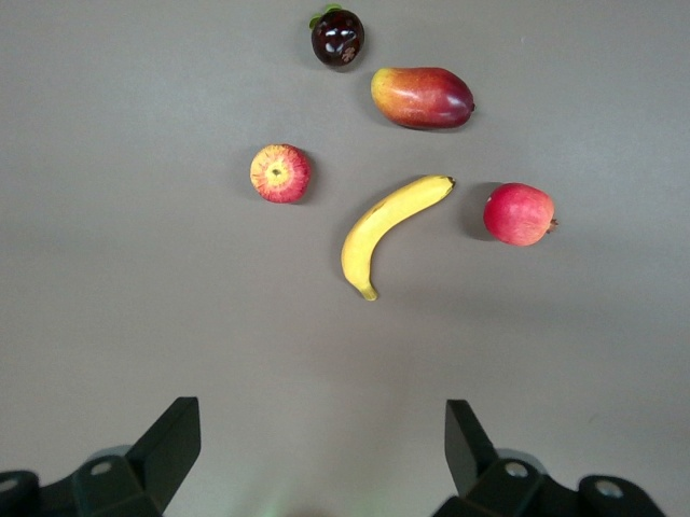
> Of the banana and the apple, how many sit further left in the photo than the apple: none or one?
none
> To pan the camera from the banana toward the apple, which way should it turn, left or right?
left
